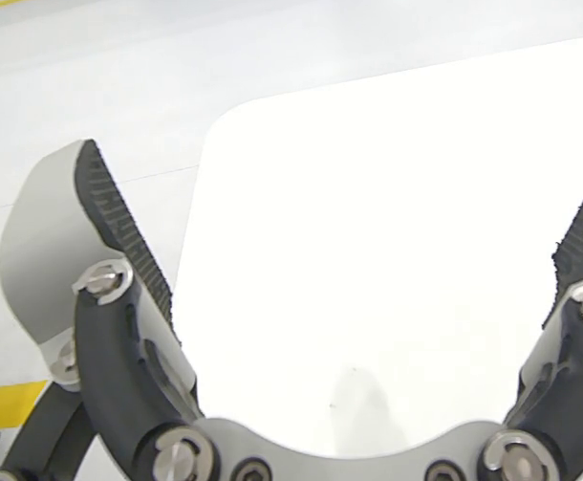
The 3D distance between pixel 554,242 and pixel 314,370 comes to 17.1 cm.
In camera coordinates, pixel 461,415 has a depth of 24.9 cm.
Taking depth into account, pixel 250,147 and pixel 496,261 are 22.6 cm apart.
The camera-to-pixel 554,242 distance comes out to 28.1 cm.
